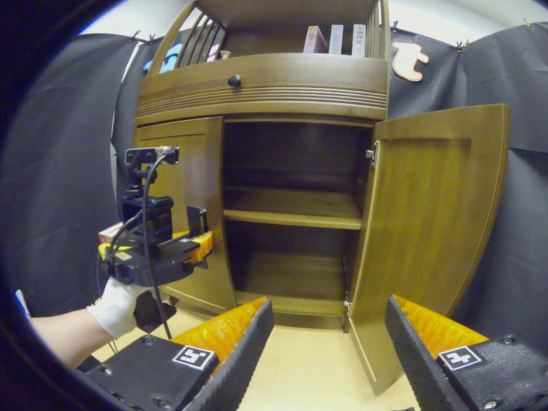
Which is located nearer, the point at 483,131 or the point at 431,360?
the point at 431,360

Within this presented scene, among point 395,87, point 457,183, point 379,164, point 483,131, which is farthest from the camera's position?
point 395,87

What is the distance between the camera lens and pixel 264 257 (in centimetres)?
76.7

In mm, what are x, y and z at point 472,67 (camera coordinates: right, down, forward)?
(899, -835, 565)

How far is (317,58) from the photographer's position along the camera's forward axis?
0.339 metres

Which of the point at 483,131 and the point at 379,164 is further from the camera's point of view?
the point at 379,164

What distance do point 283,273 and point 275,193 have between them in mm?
287

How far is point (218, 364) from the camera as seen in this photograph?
7.4 centimetres

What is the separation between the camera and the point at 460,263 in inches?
5.11

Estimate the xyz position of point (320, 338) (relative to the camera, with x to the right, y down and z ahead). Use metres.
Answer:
(0.109, 0.432, 0.528)

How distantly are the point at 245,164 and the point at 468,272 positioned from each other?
2.171ft

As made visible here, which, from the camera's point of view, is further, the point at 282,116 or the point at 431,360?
the point at 282,116

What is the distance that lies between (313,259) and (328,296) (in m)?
0.203

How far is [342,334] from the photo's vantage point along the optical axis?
1.764 feet

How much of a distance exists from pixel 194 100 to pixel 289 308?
594 millimetres

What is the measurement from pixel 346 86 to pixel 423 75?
2.733 ft

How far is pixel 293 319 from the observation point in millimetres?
615

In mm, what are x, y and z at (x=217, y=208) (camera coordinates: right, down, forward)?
(-112, 5, 433)

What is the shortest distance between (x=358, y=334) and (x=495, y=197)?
0.458 metres

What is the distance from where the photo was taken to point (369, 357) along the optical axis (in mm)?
316

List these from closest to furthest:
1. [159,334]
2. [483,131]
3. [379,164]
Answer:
[483,131] < [379,164] < [159,334]

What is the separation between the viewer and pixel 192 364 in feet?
0.213

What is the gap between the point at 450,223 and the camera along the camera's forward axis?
15.1 centimetres
